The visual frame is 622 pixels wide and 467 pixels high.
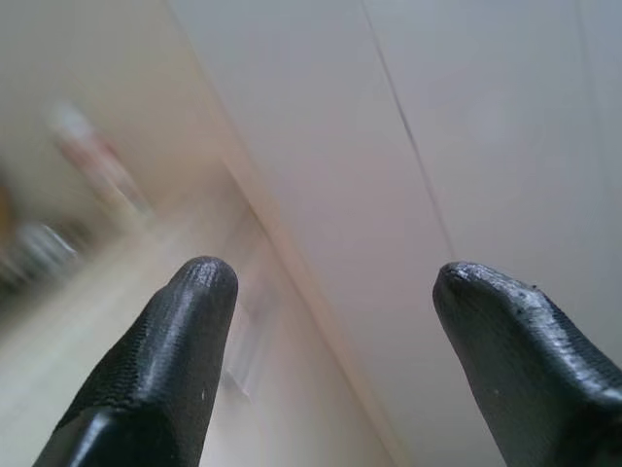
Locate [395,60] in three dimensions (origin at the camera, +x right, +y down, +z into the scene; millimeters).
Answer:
(86, -181, 413)

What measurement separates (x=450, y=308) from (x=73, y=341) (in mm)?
212

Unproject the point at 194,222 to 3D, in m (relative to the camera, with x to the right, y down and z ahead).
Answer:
(-0.124, -0.012, 0.414)

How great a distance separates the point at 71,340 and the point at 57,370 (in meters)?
0.019

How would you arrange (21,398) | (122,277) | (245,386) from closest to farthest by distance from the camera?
(21,398), (122,277), (245,386)

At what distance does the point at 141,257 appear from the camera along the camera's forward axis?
0.995 feet

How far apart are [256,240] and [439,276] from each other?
414 mm

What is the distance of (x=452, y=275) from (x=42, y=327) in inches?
9.17

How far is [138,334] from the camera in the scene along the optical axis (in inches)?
2.59

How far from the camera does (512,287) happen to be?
0.076m

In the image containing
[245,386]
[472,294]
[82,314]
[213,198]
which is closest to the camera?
[472,294]

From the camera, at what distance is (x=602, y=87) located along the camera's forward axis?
423 mm

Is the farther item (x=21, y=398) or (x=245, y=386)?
(x=245, y=386)

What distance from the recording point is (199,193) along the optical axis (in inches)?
18.33

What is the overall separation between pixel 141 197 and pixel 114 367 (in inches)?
17.45

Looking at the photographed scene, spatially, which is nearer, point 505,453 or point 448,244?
point 505,453

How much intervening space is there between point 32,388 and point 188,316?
17.1 centimetres

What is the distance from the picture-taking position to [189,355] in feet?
0.217

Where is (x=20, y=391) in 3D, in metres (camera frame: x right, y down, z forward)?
(-0.136, 0.073, 0.183)

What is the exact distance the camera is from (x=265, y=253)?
1.661 feet

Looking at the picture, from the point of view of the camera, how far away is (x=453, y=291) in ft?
0.301

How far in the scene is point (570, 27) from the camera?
40.1cm

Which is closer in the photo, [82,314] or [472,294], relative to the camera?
[472,294]
